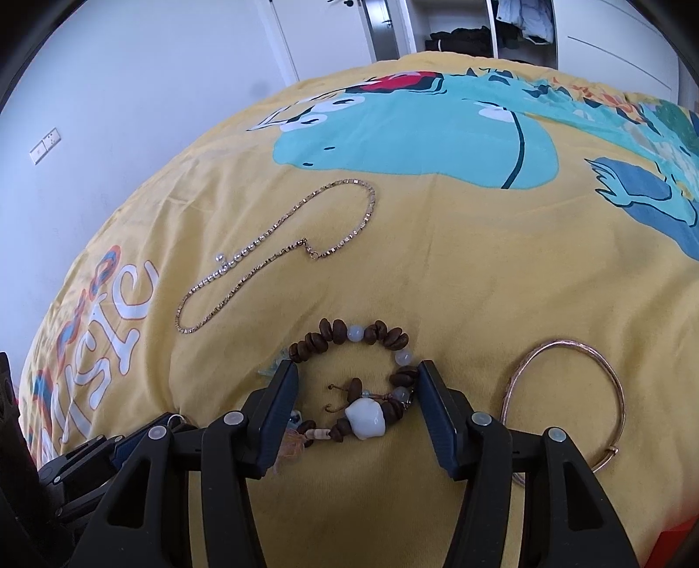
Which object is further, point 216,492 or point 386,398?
point 386,398

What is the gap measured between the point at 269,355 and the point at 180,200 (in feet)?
0.86

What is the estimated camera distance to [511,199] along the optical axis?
14.5 centimetres

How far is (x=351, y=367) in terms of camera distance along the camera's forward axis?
0.362 ft

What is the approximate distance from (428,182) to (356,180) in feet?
0.17

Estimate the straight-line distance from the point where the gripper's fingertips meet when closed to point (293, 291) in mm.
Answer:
54

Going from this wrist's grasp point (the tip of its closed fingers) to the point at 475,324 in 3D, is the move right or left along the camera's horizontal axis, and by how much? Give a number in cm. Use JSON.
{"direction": "right", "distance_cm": 5.1}

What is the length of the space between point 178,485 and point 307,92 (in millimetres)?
741

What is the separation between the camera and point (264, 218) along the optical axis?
7.44 inches

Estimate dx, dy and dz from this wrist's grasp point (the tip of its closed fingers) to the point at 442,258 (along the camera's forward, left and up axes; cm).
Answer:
(0.1, -4.3, 5.7)

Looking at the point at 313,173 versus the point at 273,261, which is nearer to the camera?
the point at 273,261

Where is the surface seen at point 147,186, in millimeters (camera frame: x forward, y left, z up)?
(435, 471, 252)

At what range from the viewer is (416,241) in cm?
13.9

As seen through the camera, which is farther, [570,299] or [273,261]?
[273,261]

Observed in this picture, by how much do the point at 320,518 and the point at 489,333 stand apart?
105 mm

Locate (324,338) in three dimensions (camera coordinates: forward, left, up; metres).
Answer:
(0.117, 0.014, -0.018)

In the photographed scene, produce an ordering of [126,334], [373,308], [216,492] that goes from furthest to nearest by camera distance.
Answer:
[126,334], [373,308], [216,492]

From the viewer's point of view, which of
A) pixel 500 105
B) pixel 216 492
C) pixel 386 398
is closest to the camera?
pixel 216 492

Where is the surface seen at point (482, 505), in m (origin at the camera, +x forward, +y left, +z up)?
(0.041, -0.028, -0.046)

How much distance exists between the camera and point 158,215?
0.25m

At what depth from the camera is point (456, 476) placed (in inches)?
2.40

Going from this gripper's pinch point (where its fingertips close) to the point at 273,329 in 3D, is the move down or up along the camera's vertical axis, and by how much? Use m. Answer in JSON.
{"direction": "up", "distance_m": 0.020}

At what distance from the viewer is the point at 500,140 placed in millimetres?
193

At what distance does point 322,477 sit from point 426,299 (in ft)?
0.29

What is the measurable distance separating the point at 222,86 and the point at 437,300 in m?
1.96

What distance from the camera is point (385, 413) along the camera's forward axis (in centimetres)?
9.4

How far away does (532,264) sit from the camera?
0.12m
